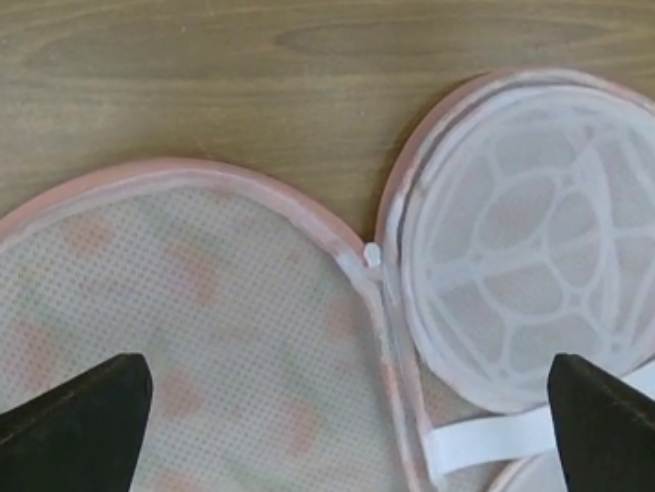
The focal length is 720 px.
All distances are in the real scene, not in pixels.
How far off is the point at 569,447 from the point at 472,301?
0.631 ft

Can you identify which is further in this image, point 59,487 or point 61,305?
point 61,305

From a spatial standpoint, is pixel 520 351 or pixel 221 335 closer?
pixel 221 335

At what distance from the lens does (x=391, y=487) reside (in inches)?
13.11

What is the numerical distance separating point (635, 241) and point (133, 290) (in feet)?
0.761

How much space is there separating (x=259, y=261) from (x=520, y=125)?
0.126 m

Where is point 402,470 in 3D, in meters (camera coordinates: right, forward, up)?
(0.035, 0.332, -0.106)

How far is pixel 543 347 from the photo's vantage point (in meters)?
0.336

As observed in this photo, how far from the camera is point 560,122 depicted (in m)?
0.311

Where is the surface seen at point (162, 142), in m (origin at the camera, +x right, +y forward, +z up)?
(-0.066, 0.295, 0.041)

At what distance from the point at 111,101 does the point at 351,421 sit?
0.557 ft

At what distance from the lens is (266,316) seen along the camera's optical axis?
1.020 ft

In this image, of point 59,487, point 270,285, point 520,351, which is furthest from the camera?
point 520,351

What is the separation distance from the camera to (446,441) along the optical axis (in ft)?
1.058

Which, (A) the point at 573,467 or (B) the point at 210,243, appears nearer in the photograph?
(A) the point at 573,467

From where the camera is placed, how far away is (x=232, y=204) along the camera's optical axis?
0.300 metres

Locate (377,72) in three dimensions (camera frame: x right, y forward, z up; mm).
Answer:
(22, 311, 74)

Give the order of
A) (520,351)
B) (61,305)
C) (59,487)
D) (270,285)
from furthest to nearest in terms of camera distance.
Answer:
(520,351) → (270,285) → (61,305) → (59,487)

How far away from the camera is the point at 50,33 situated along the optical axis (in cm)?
28.0

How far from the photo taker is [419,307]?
30.7 cm

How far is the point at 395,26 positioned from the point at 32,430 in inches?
9.85

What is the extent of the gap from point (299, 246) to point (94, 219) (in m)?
0.083

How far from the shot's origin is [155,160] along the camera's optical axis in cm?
28.4
